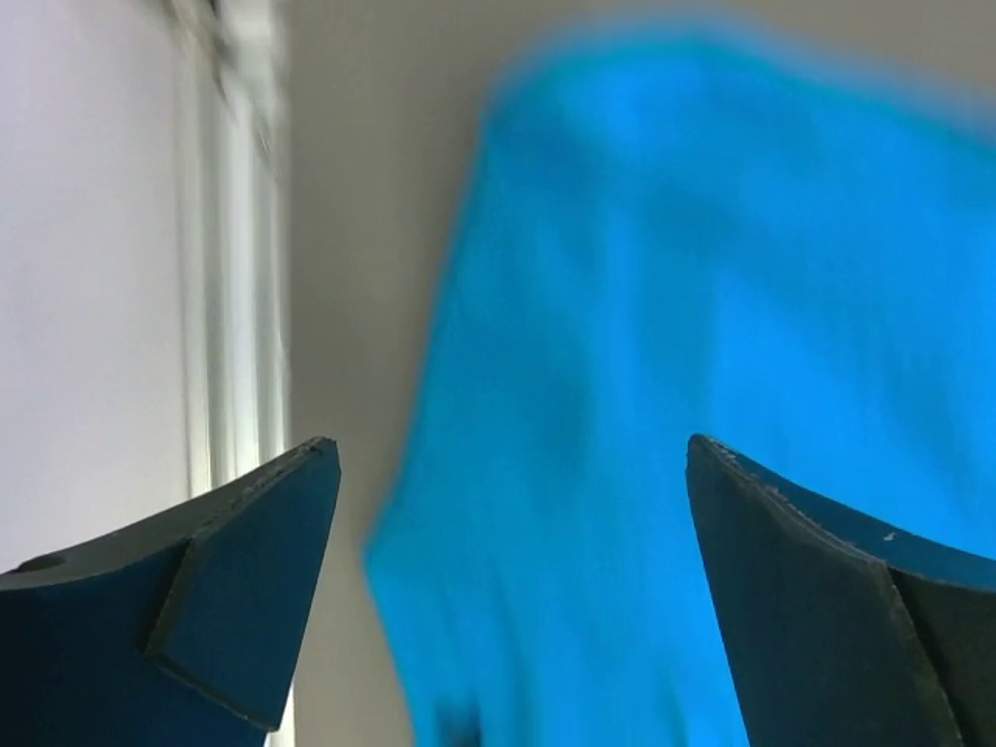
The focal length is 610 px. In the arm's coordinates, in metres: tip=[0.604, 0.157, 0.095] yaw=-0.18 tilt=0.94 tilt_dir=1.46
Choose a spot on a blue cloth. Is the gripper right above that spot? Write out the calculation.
Blue cloth: at (732, 241)
Going straight down, the gripper lands at: (529, 441)
Gap right in the image ≈ 0.068 m
Gap up in the image ≈ 0.065 m
Image right, in the arm's axes = (cos(yaw), sin(yaw)) = (cos(-0.18), sin(-0.18)) = (0.984, -0.179)
Image up, in the arm's axes = (-sin(yaw), cos(yaw)) = (0.179, 0.984)
Move = gap right × image right + gap up × image up = 0.068 × (0.984, -0.179) + 0.065 × (0.179, 0.984) = (0.079, 0.052) m
Target = tip + move = (0.604, 0.157) + (0.079, 0.052) = (0.683, 0.209) m
Length of the move = √(0.079² + 0.052²) = 0.095 m
Lined up (within 0.02 m)? 0.095 ≥ 0.02, so no
